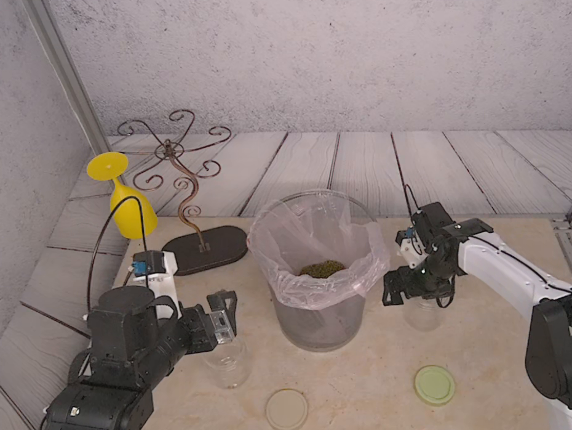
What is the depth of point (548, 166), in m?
1.16
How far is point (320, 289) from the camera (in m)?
0.76
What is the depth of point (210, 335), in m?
0.60
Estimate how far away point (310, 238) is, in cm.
96.2
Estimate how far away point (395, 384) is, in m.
0.94
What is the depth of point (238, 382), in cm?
93.5
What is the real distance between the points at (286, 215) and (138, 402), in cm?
49.9
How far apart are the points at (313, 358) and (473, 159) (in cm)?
61.5
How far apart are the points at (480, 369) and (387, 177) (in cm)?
51.4
